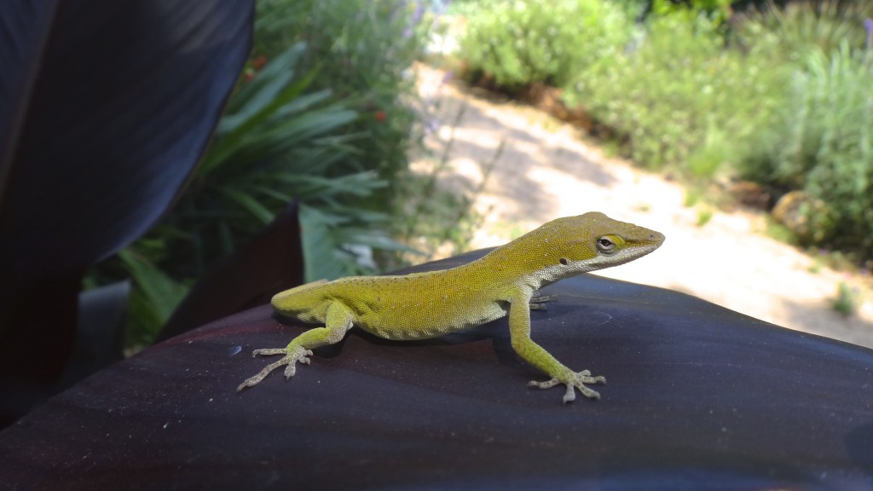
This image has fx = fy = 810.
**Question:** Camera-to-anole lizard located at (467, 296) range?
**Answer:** Close to 11.5 centimeters.

